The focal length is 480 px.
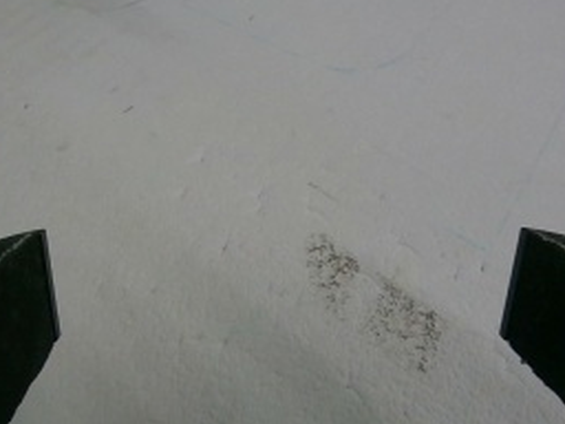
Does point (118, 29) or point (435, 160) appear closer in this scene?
point (435, 160)

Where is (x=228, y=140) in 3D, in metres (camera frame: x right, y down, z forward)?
(-0.022, -0.029, 0.192)

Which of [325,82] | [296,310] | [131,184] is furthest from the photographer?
[325,82]

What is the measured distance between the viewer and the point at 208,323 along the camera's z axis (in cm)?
14.4

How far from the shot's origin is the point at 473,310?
15.7 cm

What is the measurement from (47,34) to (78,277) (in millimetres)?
141

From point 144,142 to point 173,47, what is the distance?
64 millimetres

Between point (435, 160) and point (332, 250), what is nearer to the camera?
point (332, 250)

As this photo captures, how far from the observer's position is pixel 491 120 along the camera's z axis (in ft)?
0.699

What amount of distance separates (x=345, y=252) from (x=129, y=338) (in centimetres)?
7.6

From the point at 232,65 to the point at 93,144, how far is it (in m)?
0.075

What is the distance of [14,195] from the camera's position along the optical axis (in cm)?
16.6

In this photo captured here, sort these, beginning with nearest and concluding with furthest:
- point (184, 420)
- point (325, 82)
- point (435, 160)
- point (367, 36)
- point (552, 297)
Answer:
point (552, 297) → point (184, 420) → point (435, 160) → point (325, 82) → point (367, 36)

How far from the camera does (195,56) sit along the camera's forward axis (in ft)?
0.732

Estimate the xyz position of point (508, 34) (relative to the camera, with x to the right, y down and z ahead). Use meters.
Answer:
(0.110, -0.087, 0.253)

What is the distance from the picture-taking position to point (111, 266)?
0.501ft

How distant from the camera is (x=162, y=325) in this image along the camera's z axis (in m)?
0.142

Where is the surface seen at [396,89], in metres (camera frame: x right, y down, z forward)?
(0.049, -0.054, 0.220)

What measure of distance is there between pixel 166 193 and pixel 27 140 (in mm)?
64

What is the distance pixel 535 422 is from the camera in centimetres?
13.7

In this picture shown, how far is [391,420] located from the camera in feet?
0.437

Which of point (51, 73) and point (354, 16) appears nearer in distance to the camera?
point (51, 73)

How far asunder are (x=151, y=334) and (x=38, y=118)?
0.362ft
